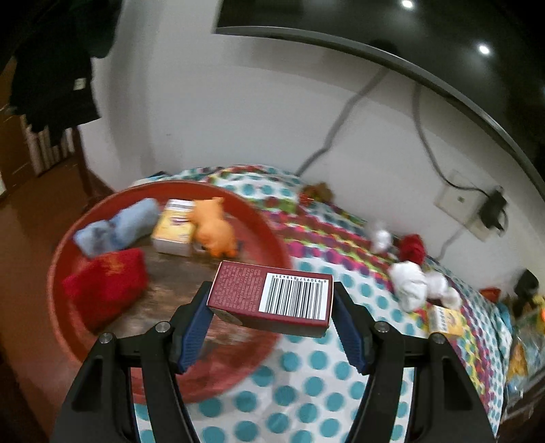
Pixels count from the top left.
**Question:** Given 0.1 m, is the yellow box at (174, 232) nearer the camera than that?
Options: Yes | No
**Answer:** No

**Question:** Does the orange toy animal at (215, 232) lie beyond 0.1 m of the camera?
Options: No | Yes
**Answer:** Yes

**Question:** Please report the distance between the lens and the point at (192, 311).
Options: 0.09 m | 0.05 m
**Answer:** 0.09 m

**Question:** Tell me which of the dark red box at (273, 298) and the red cloth ball at (414, 247) sits nearer to the lens.
Options: the dark red box | the red cloth ball
**Answer:** the dark red box

**Question:** Given the point at (143, 317) and the blue cloth at (116, 227), return the one farther from the camera.
Options: the blue cloth at (116, 227) | the point at (143, 317)
**Answer:** the blue cloth at (116, 227)

